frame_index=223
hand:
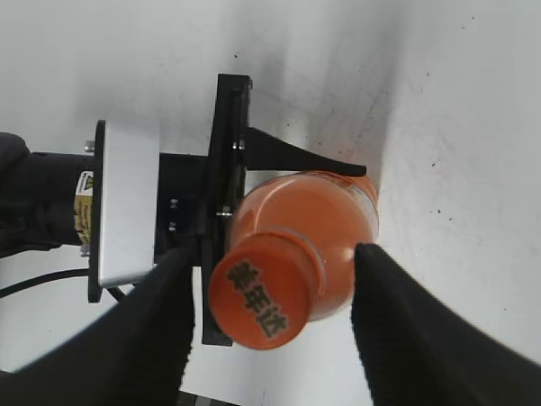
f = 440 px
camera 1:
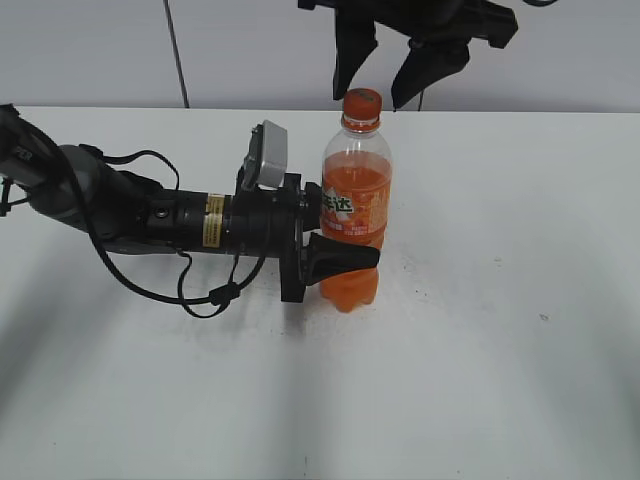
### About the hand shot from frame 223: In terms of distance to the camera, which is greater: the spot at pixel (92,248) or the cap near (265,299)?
The spot at pixel (92,248)

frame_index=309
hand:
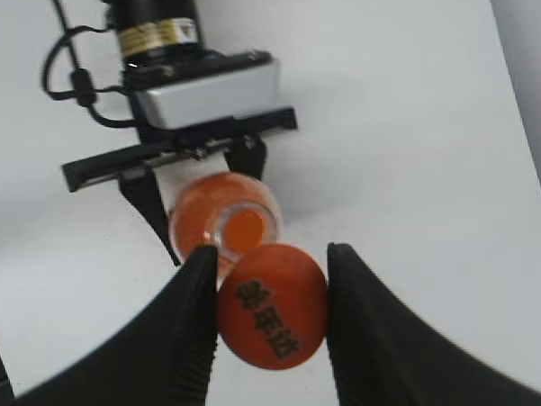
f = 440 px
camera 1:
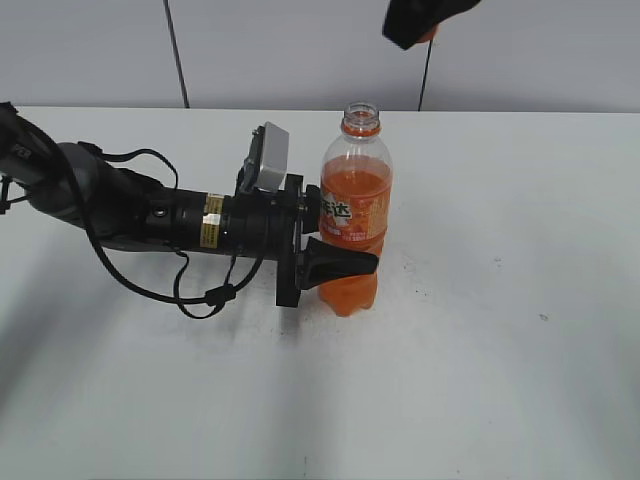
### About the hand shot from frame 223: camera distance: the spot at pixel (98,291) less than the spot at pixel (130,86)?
Yep

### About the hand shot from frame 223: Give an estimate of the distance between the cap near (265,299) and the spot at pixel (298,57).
26.2 centimeters

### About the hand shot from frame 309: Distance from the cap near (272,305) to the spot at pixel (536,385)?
49.6 centimeters

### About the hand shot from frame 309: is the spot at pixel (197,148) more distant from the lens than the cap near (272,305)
Yep

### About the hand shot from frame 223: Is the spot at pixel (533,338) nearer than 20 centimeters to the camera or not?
Nope

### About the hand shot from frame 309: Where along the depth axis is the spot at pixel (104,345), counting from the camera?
7.7 centimeters

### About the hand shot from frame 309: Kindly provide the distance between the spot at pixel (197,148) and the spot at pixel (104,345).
21.2 centimeters

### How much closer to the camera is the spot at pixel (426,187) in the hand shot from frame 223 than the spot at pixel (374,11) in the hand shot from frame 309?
11.9 centimeters

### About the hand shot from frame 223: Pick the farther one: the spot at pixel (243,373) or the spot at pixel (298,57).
The spot at pixel (243,373)

